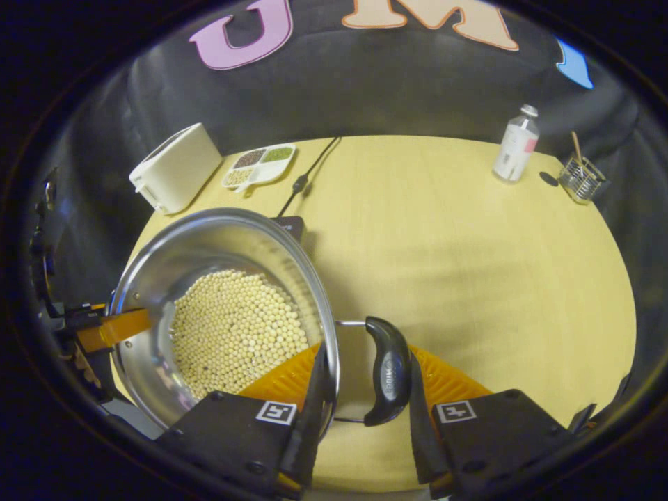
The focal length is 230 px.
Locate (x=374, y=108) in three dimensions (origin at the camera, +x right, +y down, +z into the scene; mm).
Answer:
(76, -362, 400)

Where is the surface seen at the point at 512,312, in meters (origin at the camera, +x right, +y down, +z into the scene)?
(0.223, 0.089, 0.205)

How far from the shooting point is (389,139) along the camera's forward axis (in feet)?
1.485

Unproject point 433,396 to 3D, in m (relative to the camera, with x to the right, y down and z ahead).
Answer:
(0.040, 0.073, 0.070)

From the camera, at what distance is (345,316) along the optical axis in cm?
24.8

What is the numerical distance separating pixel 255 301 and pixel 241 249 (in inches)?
2.33

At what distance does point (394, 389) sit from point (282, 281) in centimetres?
13.6

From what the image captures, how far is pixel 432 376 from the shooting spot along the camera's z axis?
87 mm

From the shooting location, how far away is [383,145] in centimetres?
44.0

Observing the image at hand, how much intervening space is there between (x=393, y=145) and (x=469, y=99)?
230mm

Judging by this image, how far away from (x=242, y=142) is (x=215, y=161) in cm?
8.8

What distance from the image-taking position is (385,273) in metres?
0.271

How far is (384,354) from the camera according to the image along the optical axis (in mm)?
108

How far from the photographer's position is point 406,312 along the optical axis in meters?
0.238

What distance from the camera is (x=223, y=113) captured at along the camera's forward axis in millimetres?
394

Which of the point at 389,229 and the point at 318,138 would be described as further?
the point at 318,138

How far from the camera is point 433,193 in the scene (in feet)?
1.099

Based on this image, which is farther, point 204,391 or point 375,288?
point 375,288

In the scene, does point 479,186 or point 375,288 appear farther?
point 479,186

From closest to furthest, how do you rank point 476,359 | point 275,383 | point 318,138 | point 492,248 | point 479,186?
point 275,383
point 476,359
point 492,248
point 479,186
point 318,138

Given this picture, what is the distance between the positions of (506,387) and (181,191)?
2.175 ft

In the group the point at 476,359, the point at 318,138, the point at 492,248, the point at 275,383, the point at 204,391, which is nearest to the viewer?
the point at 275,383

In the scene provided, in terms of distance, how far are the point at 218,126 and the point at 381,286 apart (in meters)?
0.569
